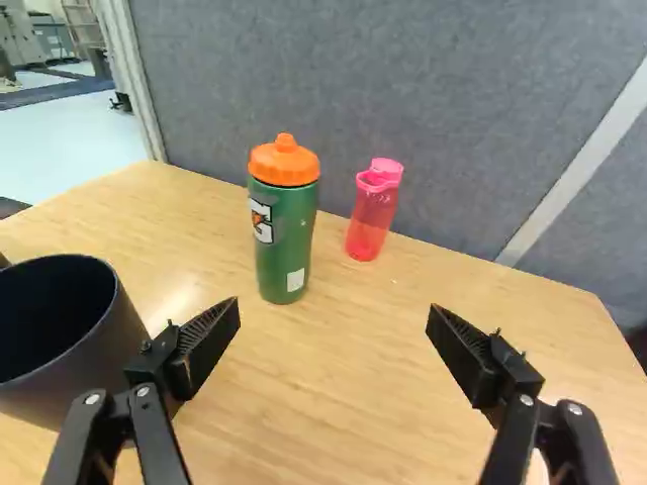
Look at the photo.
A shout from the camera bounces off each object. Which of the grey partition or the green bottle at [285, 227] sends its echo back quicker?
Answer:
the green bottle
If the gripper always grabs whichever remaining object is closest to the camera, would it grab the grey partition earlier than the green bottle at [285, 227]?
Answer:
no
